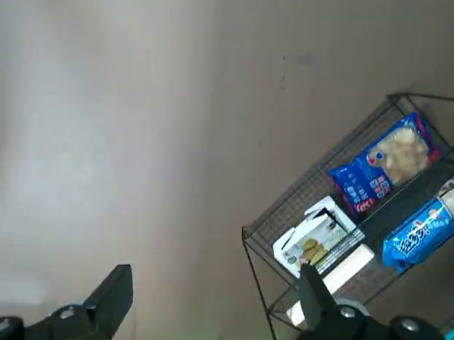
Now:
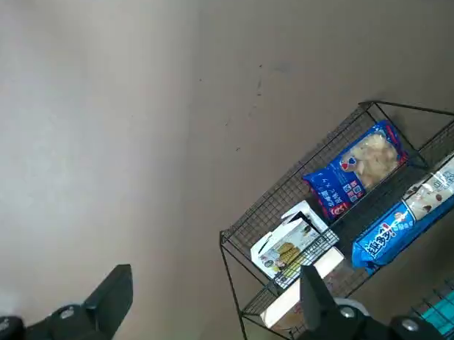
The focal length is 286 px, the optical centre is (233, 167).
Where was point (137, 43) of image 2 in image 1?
[159, 38]
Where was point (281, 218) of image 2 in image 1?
[305, 214]
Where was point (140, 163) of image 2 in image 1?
[163, 159]
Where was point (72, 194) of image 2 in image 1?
[96, 190]
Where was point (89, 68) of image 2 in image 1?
[112, 64]
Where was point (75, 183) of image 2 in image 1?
[99, 178]
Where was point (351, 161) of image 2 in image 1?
[379, 156]
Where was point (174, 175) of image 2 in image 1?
[196, 170]
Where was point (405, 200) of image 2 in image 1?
[440, 197]
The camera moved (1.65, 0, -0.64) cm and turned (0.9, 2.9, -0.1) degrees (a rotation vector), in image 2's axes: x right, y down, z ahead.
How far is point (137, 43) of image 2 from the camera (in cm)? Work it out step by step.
Same point in image 1: (159, 38)
Lens distortion: small
Corrected for the turn = (159, 38) rotated by (-0.9, -2.9, 0.1) degrees = (144, 41)
Parallax in x = 144 − 137 = 7 px, too small to triangulate
Depth by eye ≈ 54.9 cm
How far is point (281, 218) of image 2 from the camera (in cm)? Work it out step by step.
Same point in image 1: (305, 214)
Lens distortion: small
Corrected for the turn = (305, 214) rotated by (-0.9, -2.9, 0.1) degrees = (290, 218)
Parallax in x = 290 − 281 = 9 px, too small to triangulate
Depth by eye ≈ 58.6 cm
